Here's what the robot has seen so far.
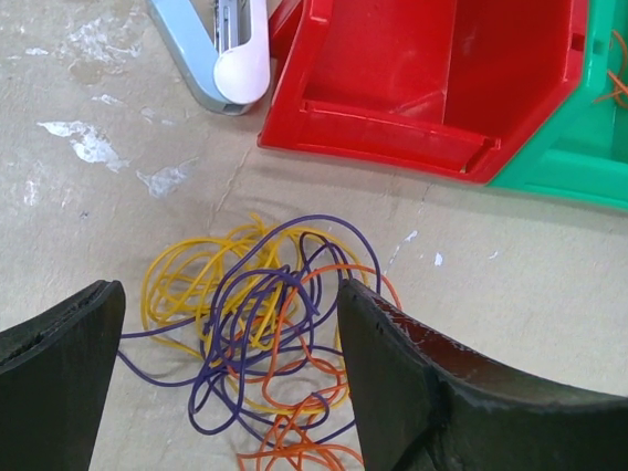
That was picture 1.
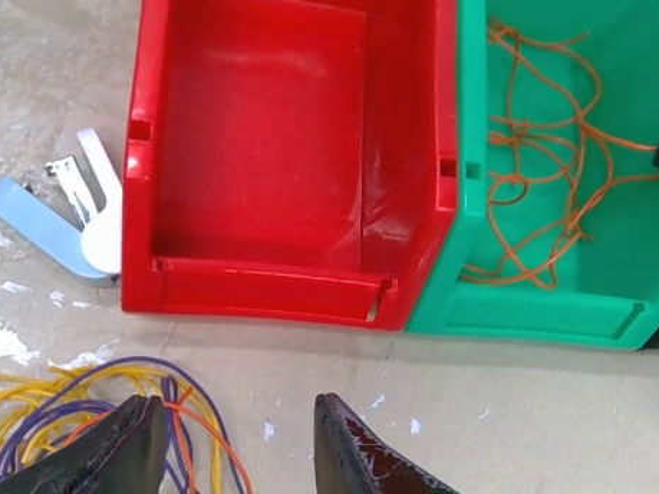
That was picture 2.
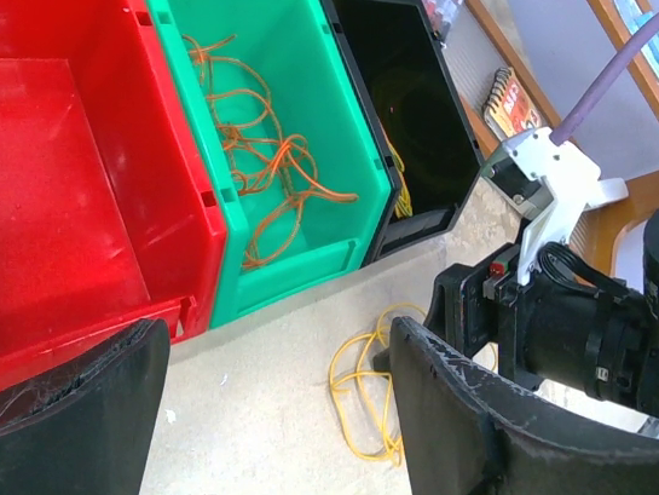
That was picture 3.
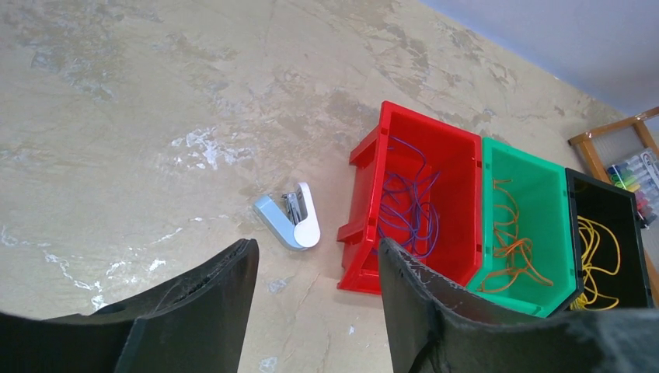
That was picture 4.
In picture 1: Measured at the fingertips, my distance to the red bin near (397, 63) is 176 mm.
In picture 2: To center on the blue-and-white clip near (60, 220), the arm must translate left.
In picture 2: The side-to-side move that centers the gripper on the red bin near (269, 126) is 8 mm right.
